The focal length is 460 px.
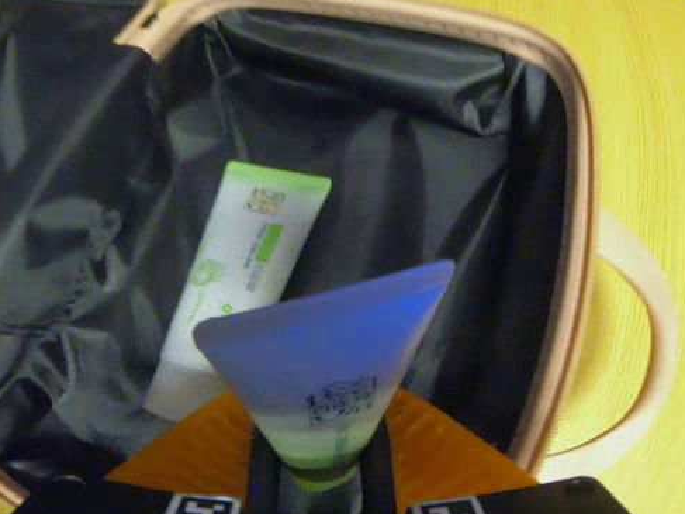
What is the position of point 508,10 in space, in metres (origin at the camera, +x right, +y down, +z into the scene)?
(0.131, -0.205, 0.278)

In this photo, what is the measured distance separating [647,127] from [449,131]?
15.2 cm

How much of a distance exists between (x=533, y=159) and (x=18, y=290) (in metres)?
0.257

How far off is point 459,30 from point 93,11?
236 mm

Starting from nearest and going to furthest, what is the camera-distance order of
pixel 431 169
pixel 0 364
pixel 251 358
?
pixel 251 358
pixel 0 364
pixel 431 169

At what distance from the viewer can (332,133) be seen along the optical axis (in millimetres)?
252

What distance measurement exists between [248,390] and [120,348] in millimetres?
160

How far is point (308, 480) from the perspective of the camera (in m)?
0.114

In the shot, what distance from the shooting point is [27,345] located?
18.2 centimetres

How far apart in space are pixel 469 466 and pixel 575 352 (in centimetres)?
7.2

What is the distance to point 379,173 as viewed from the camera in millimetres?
242

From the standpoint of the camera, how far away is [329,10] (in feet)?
0.700

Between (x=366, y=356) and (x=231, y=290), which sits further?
(x=231, y=290)

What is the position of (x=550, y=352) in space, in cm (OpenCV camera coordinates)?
(7.3, 4.0, 14.4)

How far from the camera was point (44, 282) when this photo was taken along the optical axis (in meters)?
0.182

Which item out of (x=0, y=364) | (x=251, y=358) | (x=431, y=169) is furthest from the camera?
(x=431, y=169)

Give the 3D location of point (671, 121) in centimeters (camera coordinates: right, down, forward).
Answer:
(24.2, -9.8, 24.9)

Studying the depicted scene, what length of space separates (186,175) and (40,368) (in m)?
0.150

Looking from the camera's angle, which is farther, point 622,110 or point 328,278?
point 622,110

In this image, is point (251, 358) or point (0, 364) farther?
point (0, 364)

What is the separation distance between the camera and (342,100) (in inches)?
10.10

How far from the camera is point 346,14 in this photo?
213mm

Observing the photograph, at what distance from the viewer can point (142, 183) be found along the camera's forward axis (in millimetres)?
229
